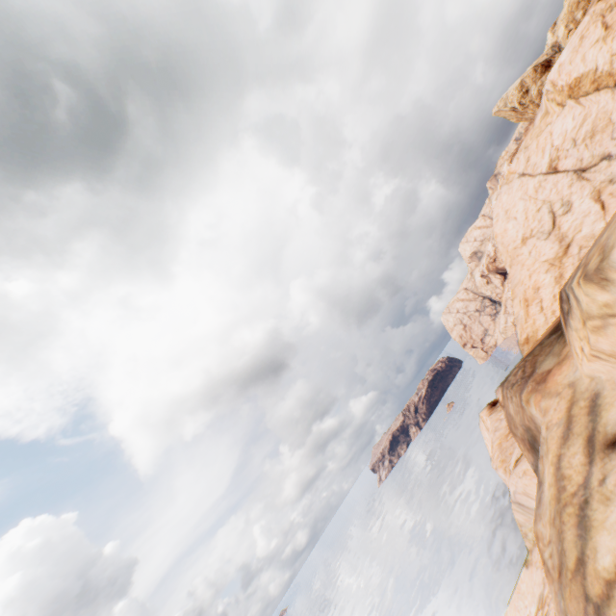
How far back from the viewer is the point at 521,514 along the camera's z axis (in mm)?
13469

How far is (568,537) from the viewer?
19.0 feet

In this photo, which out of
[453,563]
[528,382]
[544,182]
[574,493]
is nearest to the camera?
[574,493]

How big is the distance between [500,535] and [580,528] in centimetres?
6425

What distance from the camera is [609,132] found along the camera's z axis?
1223 cm

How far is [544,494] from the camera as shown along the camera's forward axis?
23.2ft

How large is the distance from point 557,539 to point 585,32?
57.2ft

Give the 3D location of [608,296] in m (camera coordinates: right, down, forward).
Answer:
(4.92, -0.18, 5.04)

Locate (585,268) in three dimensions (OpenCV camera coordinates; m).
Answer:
(4.93, -0.71, 5.47)

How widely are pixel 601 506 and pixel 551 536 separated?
1.58m

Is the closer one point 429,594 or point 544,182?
point 544,182

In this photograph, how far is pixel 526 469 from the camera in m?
13.7

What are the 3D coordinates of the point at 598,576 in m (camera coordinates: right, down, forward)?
(4.69, 4.33, 4.98)

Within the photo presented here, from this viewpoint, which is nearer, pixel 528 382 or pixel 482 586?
pixel 528 382

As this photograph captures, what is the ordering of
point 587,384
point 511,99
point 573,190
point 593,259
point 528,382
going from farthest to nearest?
point 511,99
point 573,190
point 528,382
point 587,384
point 593,259

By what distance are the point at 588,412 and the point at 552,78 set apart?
15062 millimetres

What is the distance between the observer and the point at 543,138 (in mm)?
16047

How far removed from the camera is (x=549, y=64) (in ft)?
228

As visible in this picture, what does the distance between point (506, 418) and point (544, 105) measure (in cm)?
1568

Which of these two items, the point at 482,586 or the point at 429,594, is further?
the point at 429,594

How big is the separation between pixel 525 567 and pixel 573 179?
56.4 ft

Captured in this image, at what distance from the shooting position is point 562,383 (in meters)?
7.79

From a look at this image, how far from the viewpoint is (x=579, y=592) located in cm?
516
